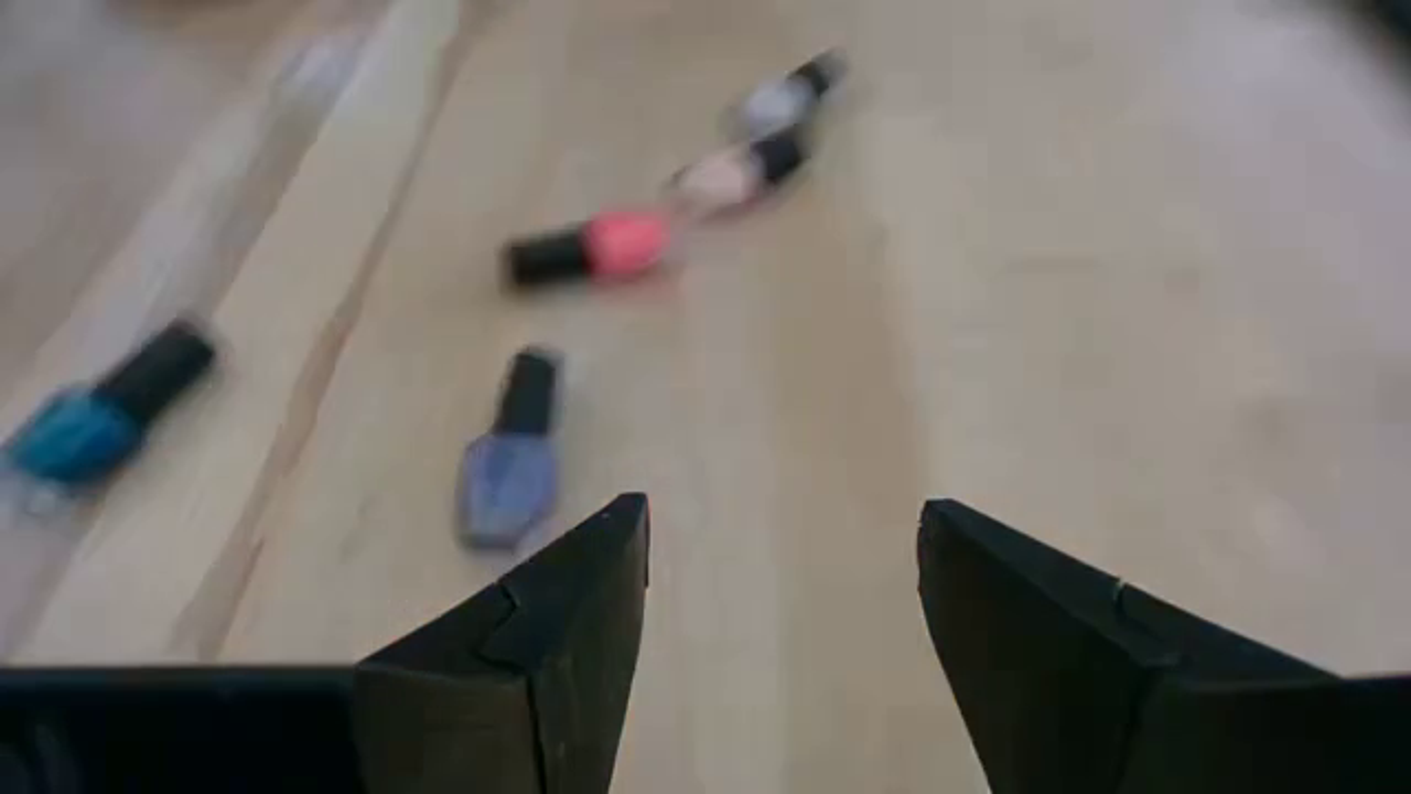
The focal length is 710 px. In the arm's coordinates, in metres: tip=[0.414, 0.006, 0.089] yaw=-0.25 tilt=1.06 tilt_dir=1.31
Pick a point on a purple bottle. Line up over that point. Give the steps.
Purple bottle: pixel (512, 459)
Going straight down, the gripper lands at: (741, 703)
Offset right in the picture ≈ -0.063 m
Offset up in the picture ≈ 0.056 m
Picture right, in the arm's axes = (cos(yaw), sin(yaw)) = (cos(-0.25), sin(-0.25)) = (0.969, -0.247)
Picture up, in the arm's axes = (-sin(yaw), cos(yaw)) = (0.247, 0.969)
Move = offset right * picture right + offset up * picture up = -0.063 * (0.969, -0.247) + 0.056 * (0.247, 0.969) = (-0.047, 0.070) m
New position = tip + move = (0.414, 0.006) + (-0.047, 0.070) = (0.367, 0.076) m
Distance to move = sqrt((-0.047)^2 + 0.070^2) = 0.084 m
Lined up before the move (within 0.02 m)? 0.084 >= 0.02, so no
